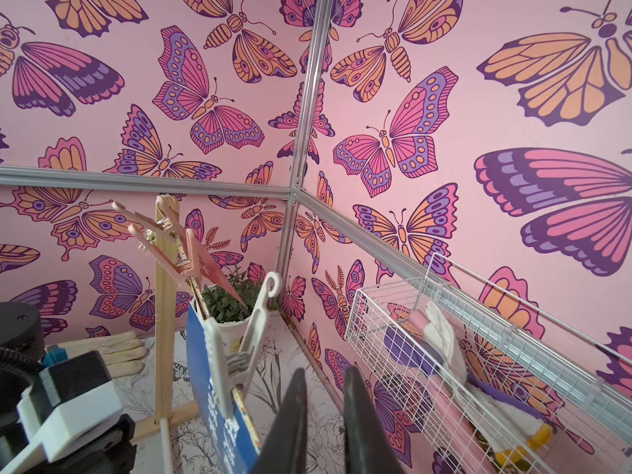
How far apart, point to point, are pixel [23, 299] and pixel [125, 342]? I need it in cm.
=> 22.3
What's the range from the camera to pixel [183, 396]? I need it in cm.
=> 61.3
Compute the depth difference, pixel [40, 96] minus pixel [375, 438]. I need it in cm.
=> 45.9
What distance separates pixel [23, 299] from the camera? I need it in cm.
=> 62.9
